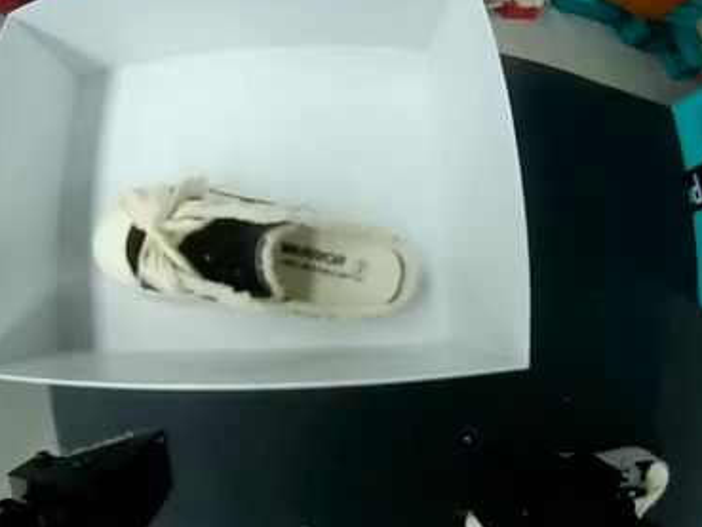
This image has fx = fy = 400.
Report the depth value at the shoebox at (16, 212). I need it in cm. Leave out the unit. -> 25
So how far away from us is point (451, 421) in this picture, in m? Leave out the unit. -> 0.35
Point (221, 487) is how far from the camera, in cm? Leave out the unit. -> 32
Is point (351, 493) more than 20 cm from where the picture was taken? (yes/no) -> yes
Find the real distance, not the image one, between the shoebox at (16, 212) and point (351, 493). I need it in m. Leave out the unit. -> 0.39
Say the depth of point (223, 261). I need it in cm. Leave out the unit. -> 27
